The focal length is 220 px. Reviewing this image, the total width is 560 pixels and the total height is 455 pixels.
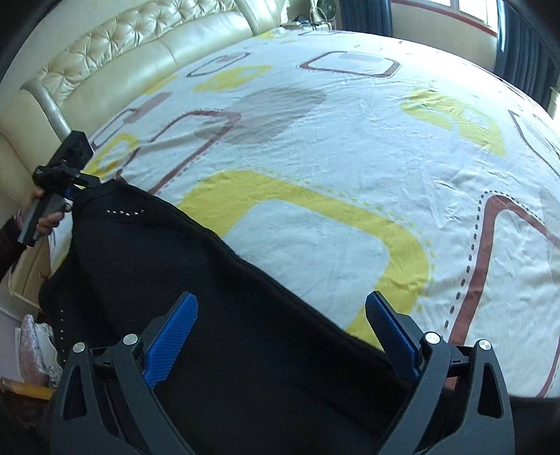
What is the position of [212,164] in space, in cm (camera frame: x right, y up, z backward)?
(-8.4, 8.3, -24.2)

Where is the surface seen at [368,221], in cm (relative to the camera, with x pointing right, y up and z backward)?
(7.0, 0.9, -16.5)

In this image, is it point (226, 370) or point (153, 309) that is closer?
point (226, 370)

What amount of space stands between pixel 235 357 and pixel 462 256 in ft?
0.63

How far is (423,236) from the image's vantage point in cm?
14.8

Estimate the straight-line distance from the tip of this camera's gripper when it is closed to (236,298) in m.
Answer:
0.04

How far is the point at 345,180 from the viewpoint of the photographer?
19.1 cm

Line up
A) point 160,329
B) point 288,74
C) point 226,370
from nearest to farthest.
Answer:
1. point 160,329
2. point 226,370
3. point 288,74

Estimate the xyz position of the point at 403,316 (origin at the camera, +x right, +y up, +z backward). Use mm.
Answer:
(53, -37, -78)

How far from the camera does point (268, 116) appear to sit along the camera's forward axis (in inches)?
11.00

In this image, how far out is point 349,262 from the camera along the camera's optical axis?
0.491ft

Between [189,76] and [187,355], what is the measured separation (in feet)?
3.05

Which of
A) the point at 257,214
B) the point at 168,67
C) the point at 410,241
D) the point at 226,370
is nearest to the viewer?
the point at 226,370

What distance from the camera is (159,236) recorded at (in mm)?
197

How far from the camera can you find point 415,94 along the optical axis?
27.3 centimetres

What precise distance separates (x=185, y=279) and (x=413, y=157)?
25.9 cm

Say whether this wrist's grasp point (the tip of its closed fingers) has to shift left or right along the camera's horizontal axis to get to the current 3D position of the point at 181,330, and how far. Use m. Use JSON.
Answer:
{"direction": "left", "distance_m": 0.049}

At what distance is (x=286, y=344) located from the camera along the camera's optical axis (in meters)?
0.13

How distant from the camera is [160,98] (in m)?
0.54

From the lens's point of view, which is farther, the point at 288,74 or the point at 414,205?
the point at 288,74

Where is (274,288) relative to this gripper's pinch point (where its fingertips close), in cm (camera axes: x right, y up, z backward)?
(-0.6, -0.3, -1.9)

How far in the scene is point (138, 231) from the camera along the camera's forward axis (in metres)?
0.21

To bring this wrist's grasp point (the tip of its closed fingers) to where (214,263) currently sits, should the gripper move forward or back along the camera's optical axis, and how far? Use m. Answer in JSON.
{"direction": "forward", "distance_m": 0.038}

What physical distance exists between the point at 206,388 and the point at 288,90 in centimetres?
42.8

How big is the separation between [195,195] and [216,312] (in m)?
0.13

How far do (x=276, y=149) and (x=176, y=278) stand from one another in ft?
0.56

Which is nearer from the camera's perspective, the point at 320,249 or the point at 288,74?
the point at 320,249
